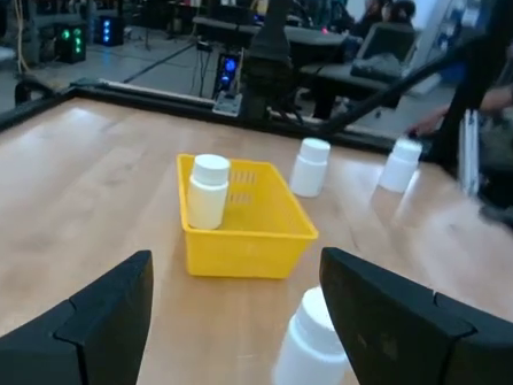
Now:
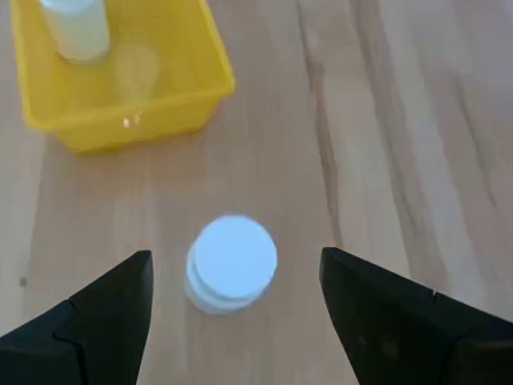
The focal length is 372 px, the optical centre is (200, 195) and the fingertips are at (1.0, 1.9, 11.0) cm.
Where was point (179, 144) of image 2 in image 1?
[268, 286]
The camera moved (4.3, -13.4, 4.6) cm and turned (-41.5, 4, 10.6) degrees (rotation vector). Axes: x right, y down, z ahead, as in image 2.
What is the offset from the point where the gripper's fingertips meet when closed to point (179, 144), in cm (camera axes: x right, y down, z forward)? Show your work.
Match in image 1: (268, 286)
Lens distortion: small
Corrected for the turn = (268, 286) rotated by (41.5, -4, -10.6) degrees = (236, -13)
Parallax in y = -13 − 144 = -157 px
Pixels from centre = -13 − 195 = -208 px
Depth = (focal length × move down − pixels from centre × move ahead) ÷ parallax = (372 × (-13.4) − (-208) × 4.6) ÷ (-157) = (-4984.8 − (-956.8)) ÷ (-157) = -4028 ÷ (-157) = 25.7 cm
Right of the camera = (x − centre x) × depth ÷ focal length = (179 − 200) × 25.7 ÷ 372 = -1.5 cm
Down from the camera = (y − centre y) × depth ÷ focal length = (144 − 195) × 25.7 ÷ 372 = -3.5 cm
Offset = (right, down, depth) − fingertips = (-1.5, -3.5, 25.7) − (1.0, 1.9, 11.0) = (-2.5, -5.4, 14.7) cm
Between the fingers? no
